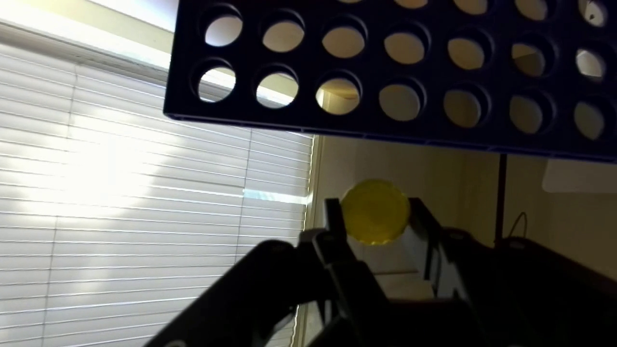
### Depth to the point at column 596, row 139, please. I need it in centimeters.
18.6

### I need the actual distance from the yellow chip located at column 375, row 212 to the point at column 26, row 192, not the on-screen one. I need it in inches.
23.1

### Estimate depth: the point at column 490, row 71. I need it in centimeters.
19.0

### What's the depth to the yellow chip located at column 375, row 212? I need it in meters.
0.156

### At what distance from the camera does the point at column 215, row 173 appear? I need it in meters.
0.714

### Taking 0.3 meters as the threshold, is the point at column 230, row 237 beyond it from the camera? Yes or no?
Yes

